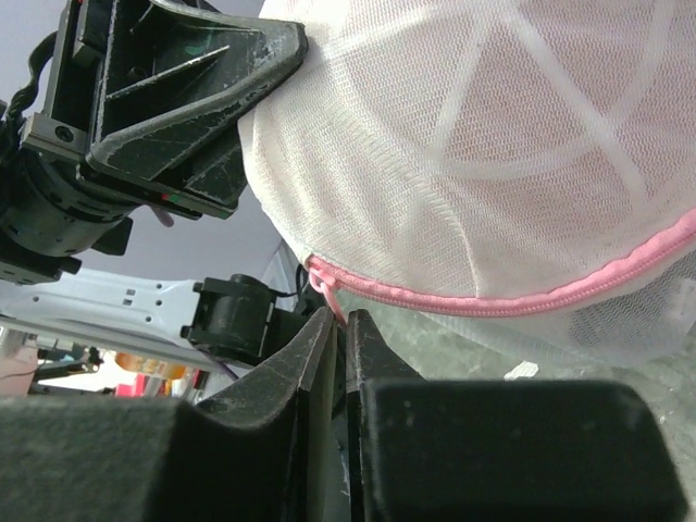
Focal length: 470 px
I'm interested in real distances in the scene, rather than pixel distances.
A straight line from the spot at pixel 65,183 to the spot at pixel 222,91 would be 10.6 centimetres long.
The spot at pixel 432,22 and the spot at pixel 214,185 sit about 10.1 centimetres from each other.
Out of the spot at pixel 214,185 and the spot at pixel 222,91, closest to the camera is the spot at pixel 222,91.
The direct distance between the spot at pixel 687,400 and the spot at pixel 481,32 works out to 20.7 centimetres.
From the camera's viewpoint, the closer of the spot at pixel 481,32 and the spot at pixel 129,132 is the spot at pixel 481,32.
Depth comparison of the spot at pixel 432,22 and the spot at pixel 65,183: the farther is the spot at pixel 65,183.
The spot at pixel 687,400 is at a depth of 21.9 centimetres.
